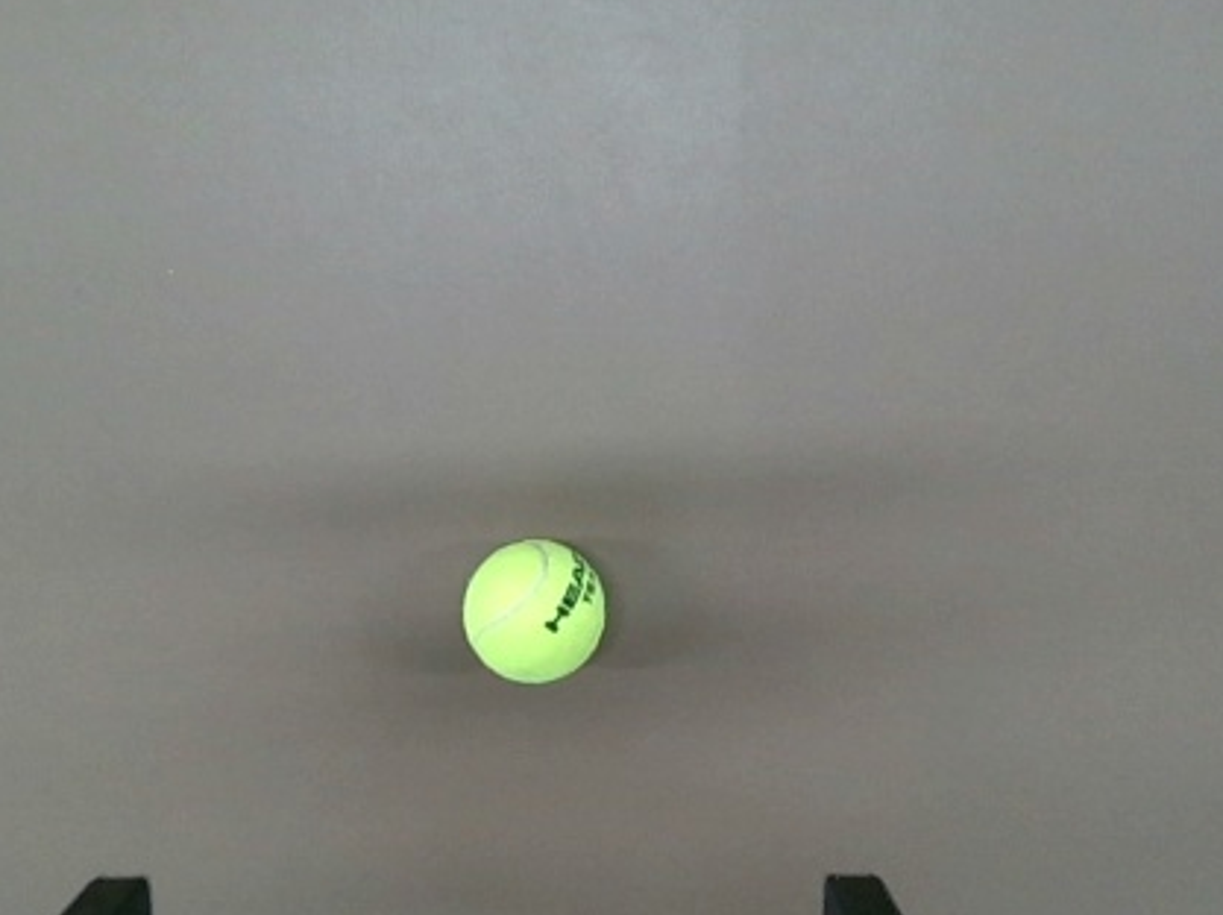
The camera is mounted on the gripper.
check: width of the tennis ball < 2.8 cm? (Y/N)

N.

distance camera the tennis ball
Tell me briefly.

About 48.1 cm.

